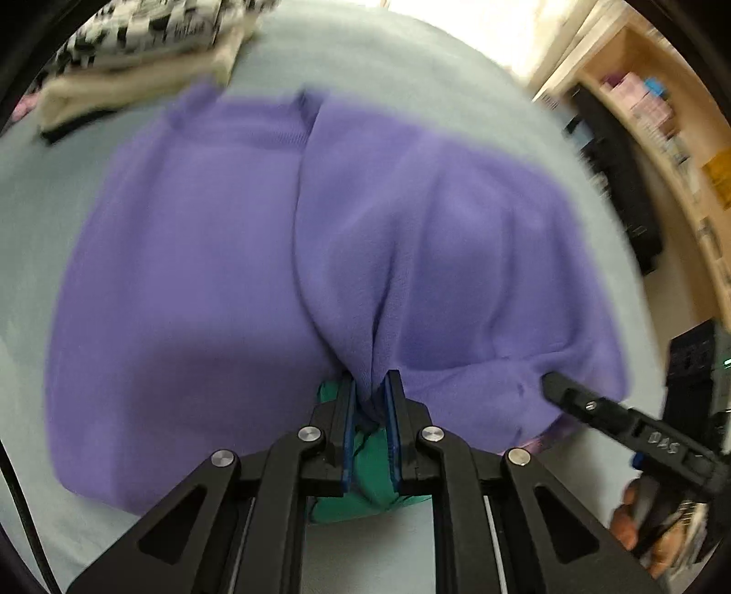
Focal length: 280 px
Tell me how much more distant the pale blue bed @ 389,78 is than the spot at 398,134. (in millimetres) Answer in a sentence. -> The pale blue bed @ 389,78 is farther by 132 mm.
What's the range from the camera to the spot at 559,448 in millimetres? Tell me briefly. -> Close to 175 mm.
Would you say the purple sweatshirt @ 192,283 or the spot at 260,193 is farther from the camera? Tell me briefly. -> The spot at 260,193.
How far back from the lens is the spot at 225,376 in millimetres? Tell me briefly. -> Depth: 106 mm.
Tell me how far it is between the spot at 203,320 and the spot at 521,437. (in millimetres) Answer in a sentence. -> It comes to 176 mm.
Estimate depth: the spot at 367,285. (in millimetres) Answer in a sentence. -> It's 120 mm away.
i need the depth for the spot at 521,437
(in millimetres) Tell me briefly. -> About 132 mm.
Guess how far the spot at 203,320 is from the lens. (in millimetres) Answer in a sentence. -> I'd say 107 mm.
